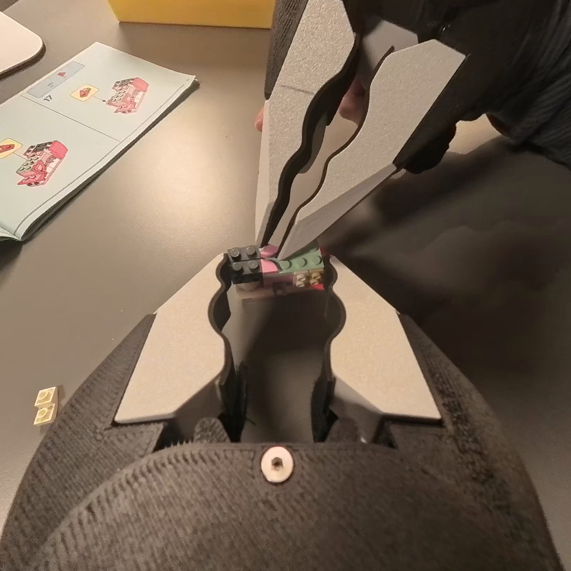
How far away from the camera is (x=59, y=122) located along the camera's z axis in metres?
0.21

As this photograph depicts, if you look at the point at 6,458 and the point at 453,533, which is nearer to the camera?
the point at 453,533

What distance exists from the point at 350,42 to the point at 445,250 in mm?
134

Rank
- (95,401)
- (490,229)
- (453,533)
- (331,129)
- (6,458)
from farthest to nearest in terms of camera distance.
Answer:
1. (331,129)
2. (490,229)
3. (6,458)
4. (95,401)
5. (453,533)

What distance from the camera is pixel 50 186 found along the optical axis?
18.6 cm

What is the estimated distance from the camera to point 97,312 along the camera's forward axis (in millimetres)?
155

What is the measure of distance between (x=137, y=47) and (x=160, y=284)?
0.27 metres

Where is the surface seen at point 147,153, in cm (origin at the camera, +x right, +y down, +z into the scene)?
(-10.9, -10.4, 20.6)

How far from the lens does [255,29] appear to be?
0.913ft

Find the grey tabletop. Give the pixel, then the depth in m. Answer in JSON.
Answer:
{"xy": [136, 276], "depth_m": 0.165}

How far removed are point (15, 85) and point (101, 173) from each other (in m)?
0.15

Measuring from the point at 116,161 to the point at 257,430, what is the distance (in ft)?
0.72

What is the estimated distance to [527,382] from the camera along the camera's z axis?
149 mm

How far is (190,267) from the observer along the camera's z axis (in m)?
0.17

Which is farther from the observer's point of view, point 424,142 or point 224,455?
point 424,142

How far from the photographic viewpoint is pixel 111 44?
261 millimetres

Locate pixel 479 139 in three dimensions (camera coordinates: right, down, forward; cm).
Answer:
(16.2, -12.2, 22.3)

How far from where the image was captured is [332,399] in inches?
2.92
